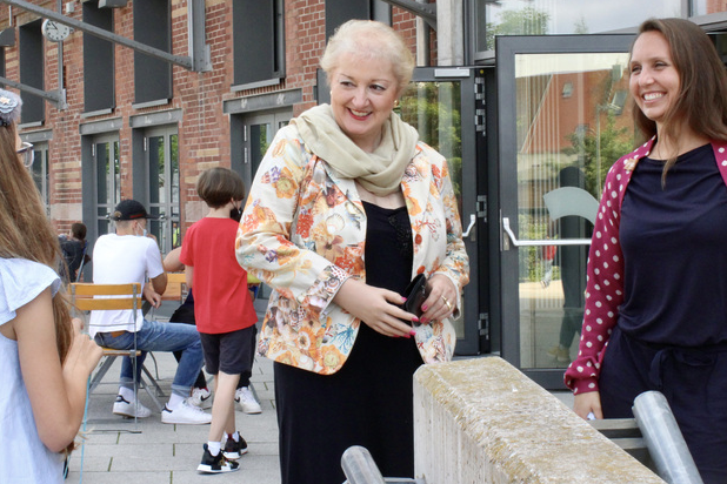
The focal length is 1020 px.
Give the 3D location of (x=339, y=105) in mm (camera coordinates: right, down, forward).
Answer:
(-67, -379, 2815)

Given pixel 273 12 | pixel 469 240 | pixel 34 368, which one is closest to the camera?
pixel 34 368

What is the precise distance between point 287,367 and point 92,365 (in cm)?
77

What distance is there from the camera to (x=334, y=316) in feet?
8.85

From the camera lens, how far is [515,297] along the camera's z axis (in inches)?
298

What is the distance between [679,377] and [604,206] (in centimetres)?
52

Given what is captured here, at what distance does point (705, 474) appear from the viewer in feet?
7.87

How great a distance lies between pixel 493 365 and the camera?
5.72 feet

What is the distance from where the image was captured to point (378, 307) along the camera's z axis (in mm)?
2613

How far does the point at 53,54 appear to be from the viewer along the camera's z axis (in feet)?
54.2

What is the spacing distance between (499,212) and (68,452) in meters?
5.68

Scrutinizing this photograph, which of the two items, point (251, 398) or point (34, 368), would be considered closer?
point (34, 368)

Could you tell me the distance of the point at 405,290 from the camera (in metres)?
2.81

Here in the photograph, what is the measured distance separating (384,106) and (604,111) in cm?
509

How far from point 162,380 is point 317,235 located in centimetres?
588

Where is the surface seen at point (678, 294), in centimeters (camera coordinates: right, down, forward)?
(74, 12, 243)

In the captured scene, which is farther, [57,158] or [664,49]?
[57,158]

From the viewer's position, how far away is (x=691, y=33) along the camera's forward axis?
8.21 ft

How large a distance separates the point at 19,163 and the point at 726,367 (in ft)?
5.43

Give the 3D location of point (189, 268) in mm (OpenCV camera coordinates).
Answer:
(-1070, 163, 6264)

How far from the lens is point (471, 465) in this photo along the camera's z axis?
139 centimetres

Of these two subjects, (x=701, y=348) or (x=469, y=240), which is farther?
(x=469, y=240)

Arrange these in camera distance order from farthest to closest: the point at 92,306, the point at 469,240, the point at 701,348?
the point at 469,240
the point at 92,306
the point at 701,348
